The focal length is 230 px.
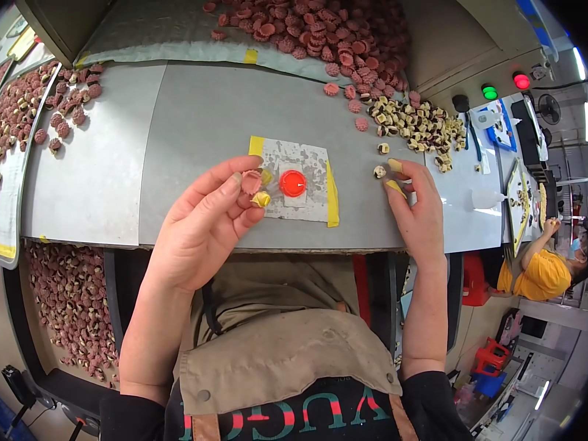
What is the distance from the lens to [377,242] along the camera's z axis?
296 millimetres

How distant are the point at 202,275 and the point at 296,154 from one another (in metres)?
0.168

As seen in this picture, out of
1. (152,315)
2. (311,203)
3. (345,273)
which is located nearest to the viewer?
(152,315)

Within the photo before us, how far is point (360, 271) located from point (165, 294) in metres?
0.586

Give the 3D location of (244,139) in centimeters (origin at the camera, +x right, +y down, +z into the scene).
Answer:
(-5.5, -9.1, 23.9)

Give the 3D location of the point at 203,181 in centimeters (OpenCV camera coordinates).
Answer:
(-7.8, -3.4, 18.2)

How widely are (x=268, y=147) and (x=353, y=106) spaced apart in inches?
5.39

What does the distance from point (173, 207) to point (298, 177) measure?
135mm

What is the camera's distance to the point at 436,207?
240 mm

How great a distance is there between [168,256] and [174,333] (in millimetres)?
111

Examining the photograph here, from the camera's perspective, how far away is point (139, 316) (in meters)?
0.182

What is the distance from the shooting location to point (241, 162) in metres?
0.175

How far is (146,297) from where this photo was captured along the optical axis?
0.577ft

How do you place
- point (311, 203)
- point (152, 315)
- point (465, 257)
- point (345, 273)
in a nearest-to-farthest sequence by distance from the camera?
point (152, 315) → point (311, 203) → point (345, 273) → point (465, 257)

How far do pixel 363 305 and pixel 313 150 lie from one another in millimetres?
579

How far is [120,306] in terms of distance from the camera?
25.5 cm

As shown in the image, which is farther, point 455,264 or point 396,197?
point 455,264

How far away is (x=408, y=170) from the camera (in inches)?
10.11

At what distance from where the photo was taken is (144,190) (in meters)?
0.205

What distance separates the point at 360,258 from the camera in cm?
65.1

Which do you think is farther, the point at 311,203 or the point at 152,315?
the point at 311,203

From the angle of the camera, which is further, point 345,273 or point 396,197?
point 345,273

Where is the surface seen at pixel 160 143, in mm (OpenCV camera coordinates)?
(-147, -88, 210)
